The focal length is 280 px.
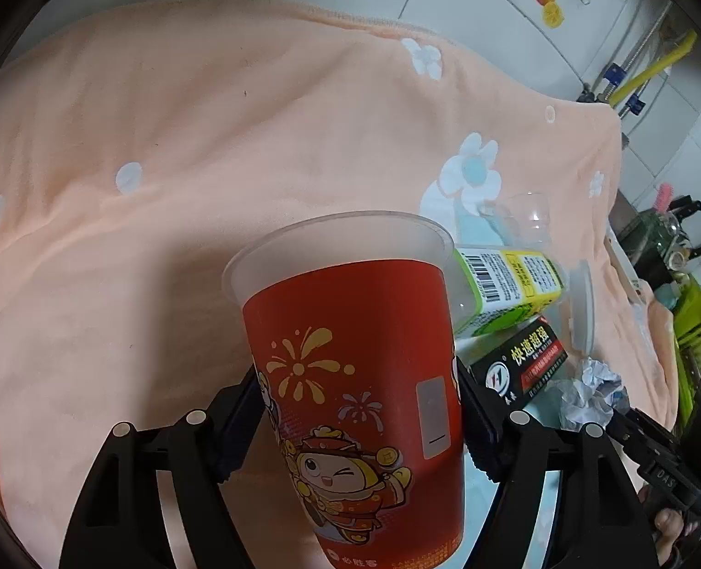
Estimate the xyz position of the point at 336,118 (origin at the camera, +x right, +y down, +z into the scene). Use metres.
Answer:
(-0.010, -0.111, 0.167)

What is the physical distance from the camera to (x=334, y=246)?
71 mm

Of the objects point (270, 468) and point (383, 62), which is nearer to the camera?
point (270, 468)

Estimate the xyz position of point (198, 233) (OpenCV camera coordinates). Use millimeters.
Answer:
(-92, -31, 151)

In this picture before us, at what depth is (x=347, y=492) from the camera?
62 millimetres

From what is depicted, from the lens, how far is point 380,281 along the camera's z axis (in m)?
0.071

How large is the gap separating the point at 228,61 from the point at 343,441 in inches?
7.13

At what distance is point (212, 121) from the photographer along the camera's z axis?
133mm

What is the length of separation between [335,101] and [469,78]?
12.7cm

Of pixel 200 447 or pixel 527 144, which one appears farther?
pixel 527 144

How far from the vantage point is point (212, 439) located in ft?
0.223

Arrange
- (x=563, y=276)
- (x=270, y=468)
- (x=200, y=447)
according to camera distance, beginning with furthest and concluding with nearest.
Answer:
(x=563, y=276), (x=270, y=468), (x=200, y=447)

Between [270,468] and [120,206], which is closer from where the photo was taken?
[270,468]

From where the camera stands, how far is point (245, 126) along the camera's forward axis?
14.7cm

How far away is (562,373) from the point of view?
18.6cm

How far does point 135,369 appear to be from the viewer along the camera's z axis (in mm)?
103

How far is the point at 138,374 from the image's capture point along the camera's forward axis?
10.2 centimetres

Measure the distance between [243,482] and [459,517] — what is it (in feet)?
0.292

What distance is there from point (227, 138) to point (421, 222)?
5.49 inches

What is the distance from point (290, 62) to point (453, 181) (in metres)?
0.196

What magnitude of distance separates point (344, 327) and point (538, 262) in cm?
16.3

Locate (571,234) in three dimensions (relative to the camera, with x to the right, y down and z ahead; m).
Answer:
(0.323, -0.075, 0.316)

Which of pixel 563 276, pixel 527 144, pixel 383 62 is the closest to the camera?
pixel 383 62
